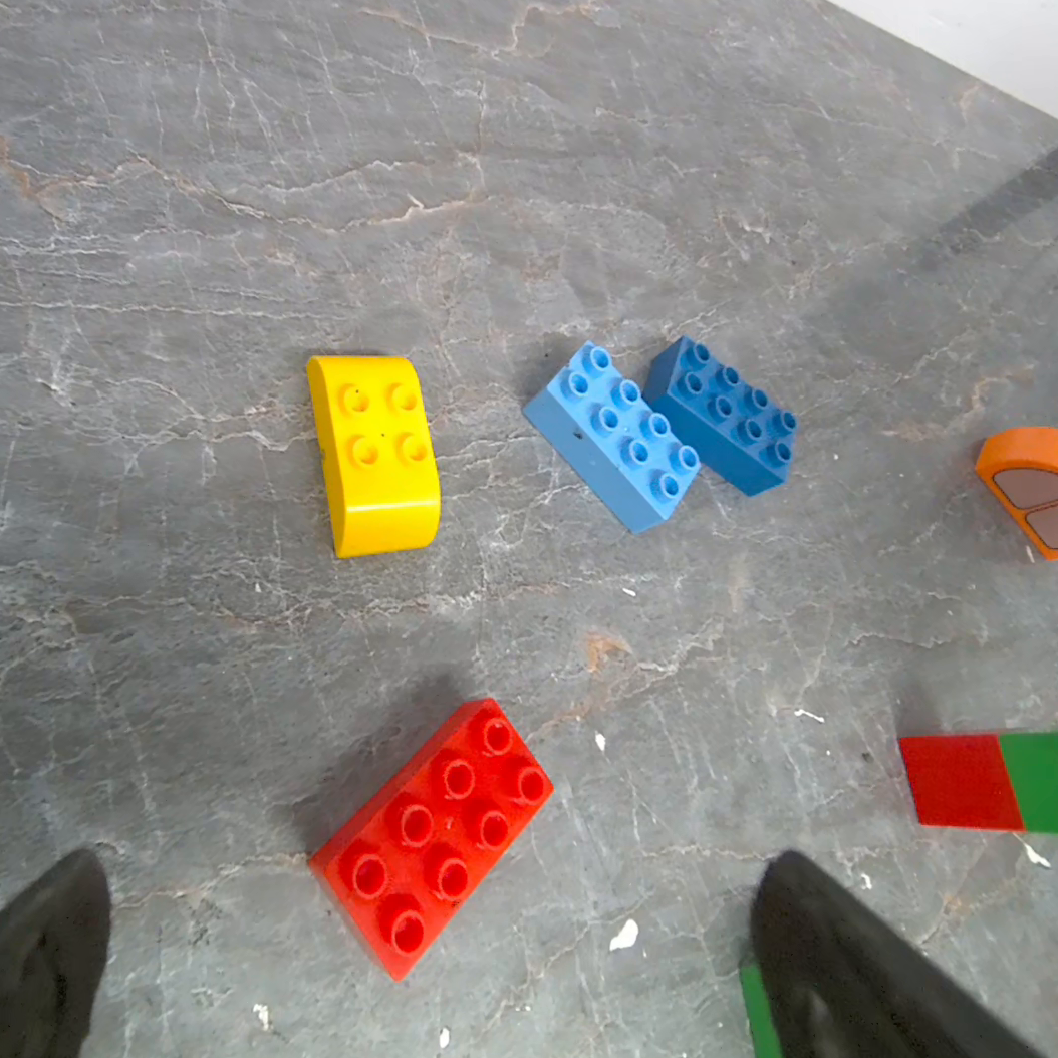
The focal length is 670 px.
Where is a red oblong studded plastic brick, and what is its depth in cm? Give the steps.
Pixel: (427, 838)
Opposite edges: (352, 924), (525, 748)
Size in the image = sqrt((525 - 352)^2 + (924 - 748)^2) = 247 px
True size: about 6.3 cm
Distance = focal length * true size / size in the image = 670 * 6.3 / 247 = 17.1 cm
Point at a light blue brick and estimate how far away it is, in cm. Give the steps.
Pixel: (614, 441)
Opposite edges: (558, 375), (676, 507)
Size in the image = sqrt((676 - 558)^2 + (507 - 375)^2) = 177 px
True size: about 6.2 cm
Distance = focal length * true size / size in the image = 670 * 6.2 / 177 = 23.5 cm
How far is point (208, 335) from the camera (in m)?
0.217
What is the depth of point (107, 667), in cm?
17.8
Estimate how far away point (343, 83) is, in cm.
27.3
